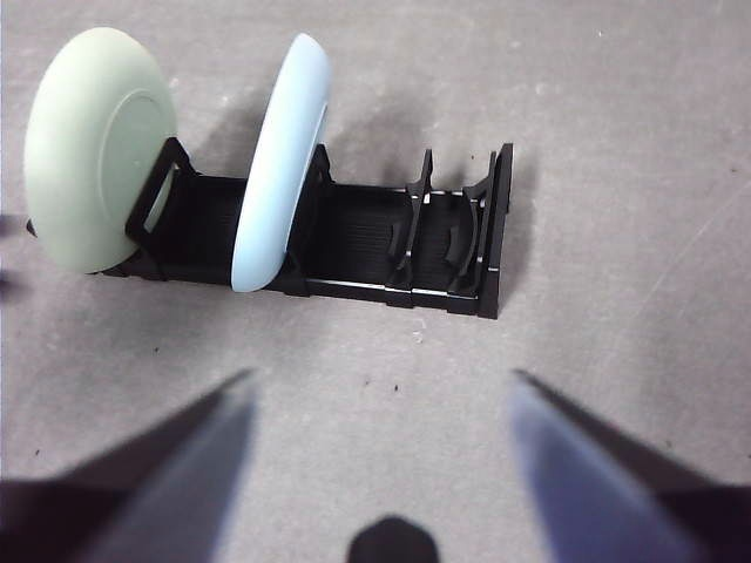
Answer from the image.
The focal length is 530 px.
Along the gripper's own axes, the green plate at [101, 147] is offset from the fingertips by 20 cm to the left, 2 cm up and 28 cm forward.
